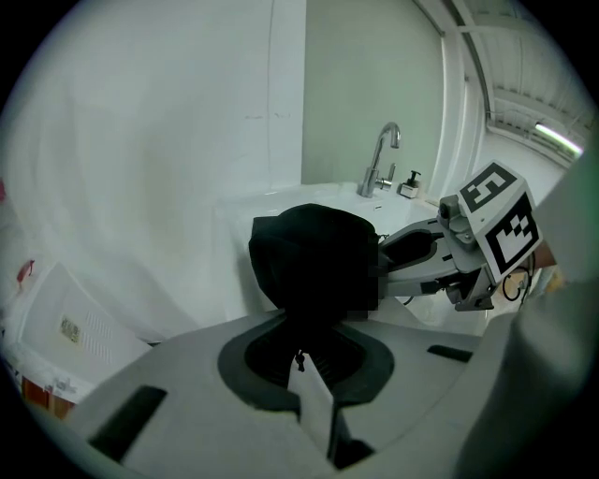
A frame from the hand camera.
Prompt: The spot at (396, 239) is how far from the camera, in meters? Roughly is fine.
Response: 0.18

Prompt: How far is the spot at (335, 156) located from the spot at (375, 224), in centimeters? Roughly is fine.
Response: 33

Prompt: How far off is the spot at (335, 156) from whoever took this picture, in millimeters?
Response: 553

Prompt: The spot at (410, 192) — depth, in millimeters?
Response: 575

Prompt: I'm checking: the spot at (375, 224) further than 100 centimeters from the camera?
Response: nope

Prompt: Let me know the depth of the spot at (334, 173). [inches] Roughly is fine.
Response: 23

